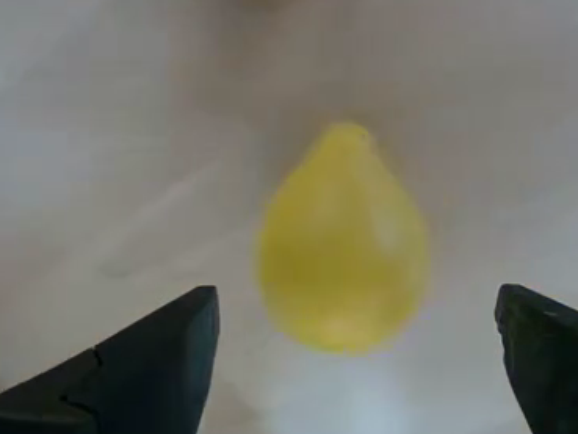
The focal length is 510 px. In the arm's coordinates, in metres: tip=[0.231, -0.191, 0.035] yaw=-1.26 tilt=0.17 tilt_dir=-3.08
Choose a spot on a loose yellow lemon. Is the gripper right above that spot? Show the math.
Loose yellow lemon: at (340, 238)
Where the gripper would land: (339, 220)
Error right in the picture: about 0.000 m
Error up in the picture: about -0.005 m
Picture right, in the arm's axes = (cos(yaw), sin(yaw)) = (cos(-1.26), sin(-1.26)) = (0.306, -0.952)
Picture up, in the arm's axes = (-sin(yaw), cos(yaw)) = (0.952, 0.306)
Move = error right * picture right + error up * picture up = 0.000 * (0.306, -0.952) + (-0.005) * (0.952, 0.306) = (-0.005, -0.002) m
New position = tip + move = (0.231, -0.191) + (-0.005, -0.002) = (0.226, -0.193) m
Length of the move = sqrt((-0.005)^2 + (-0.002)^2) = 0.005 m
Lined up (within 0.02 m)? 0.005 < 0.02, so yes
